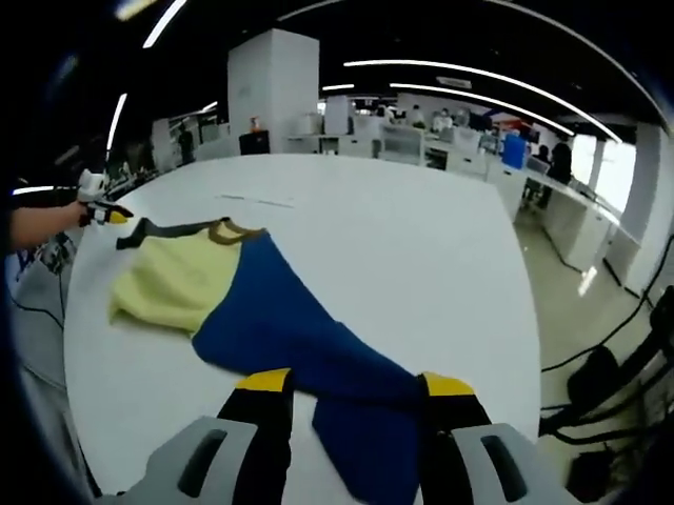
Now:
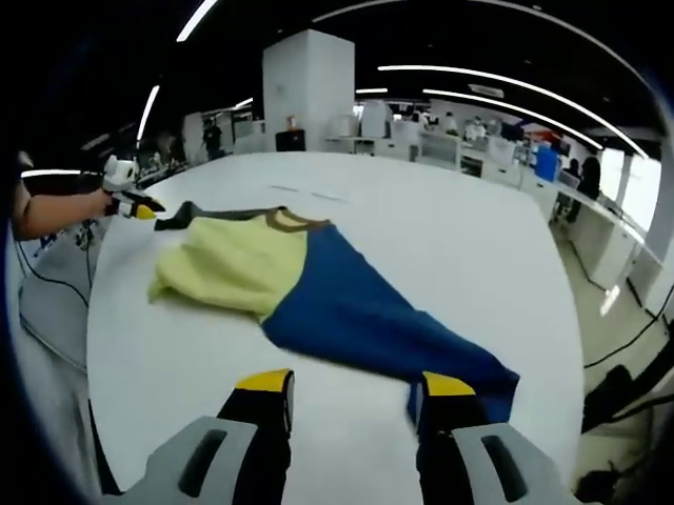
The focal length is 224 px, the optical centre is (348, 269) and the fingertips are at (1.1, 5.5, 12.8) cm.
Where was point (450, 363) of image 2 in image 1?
[359, 378]
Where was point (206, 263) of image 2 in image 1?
[150, 283]
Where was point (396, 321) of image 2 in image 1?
[309, 334]
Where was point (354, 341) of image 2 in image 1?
[268, 356]
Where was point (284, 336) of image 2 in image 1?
[210, 352]
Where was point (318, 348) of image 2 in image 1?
[239, 364]
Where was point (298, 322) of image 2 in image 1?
[223, 338]
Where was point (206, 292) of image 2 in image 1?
[150, 312]
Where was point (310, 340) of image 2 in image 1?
[232, 356]
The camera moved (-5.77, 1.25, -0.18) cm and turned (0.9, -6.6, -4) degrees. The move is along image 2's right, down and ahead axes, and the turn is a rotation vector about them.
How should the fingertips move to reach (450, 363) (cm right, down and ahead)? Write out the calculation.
Same point in image 1: (359, 378)
Lens distortion: too large to triangulate
Depth ≈ 15.1 cm
Right of the camera ≈ 7.9 cm
Down from the camera ≈ 7.3 cm
From the fingertips = (right, down, depth) − fingertips = (7.9, 7.3, 15.1) − (1.1, 5.5, 12.8) = (6.8, 1.8, 2.3) cm
Would the fingertips close on that exact spot? no
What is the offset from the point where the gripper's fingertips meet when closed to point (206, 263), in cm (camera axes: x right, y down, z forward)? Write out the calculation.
Same point in image 1: (150, 283)
Lens distortion: too large to triangulate
Depth ≈ 22.7 cm
Right of the camera ≈ -16.8 cm
Down from the camera ≈ -0.8 cm
From the fingertips = (right, down, depth) − fingertips = (-16.8, -0.8, 22.7) − (1.1, 5.5, 12.8) = (-17.9, -6.3, 9.9) cm
Would the fingertips close on that exact spot? no
